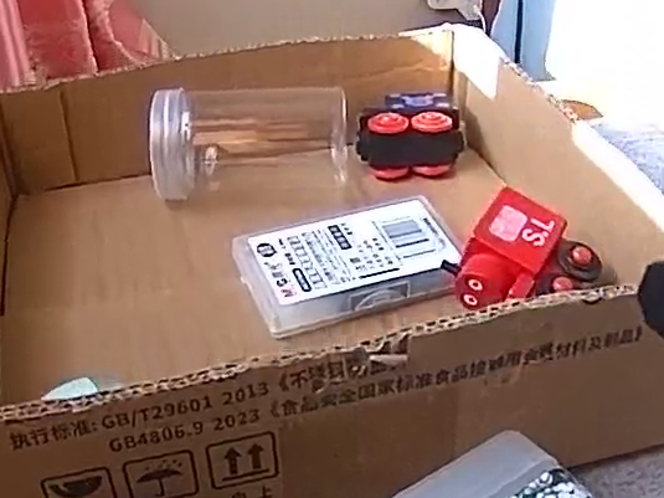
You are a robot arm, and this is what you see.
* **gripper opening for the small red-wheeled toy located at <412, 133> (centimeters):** 5
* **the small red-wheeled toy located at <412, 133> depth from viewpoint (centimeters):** 44
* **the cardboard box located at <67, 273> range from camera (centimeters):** 40
